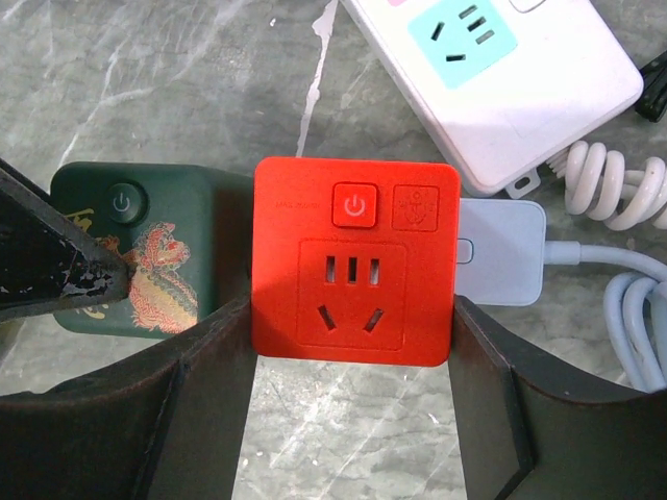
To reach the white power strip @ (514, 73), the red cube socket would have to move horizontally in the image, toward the right.
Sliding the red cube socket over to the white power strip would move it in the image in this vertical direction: up.
